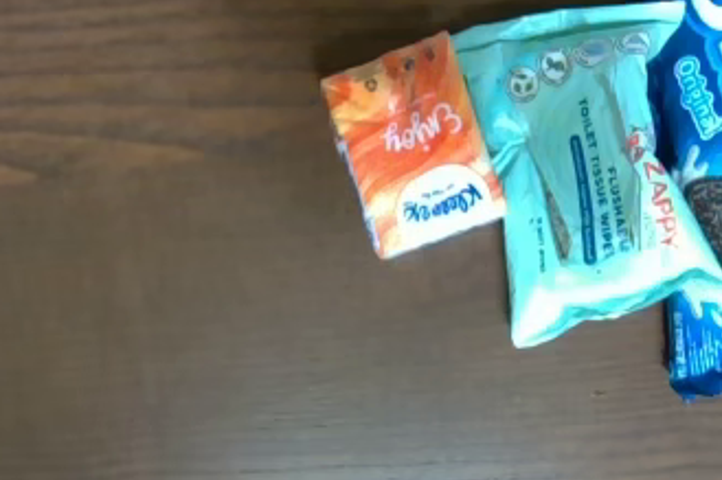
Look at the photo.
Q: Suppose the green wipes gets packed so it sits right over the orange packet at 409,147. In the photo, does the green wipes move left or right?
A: left
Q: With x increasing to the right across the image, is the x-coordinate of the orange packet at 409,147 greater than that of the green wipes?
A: no
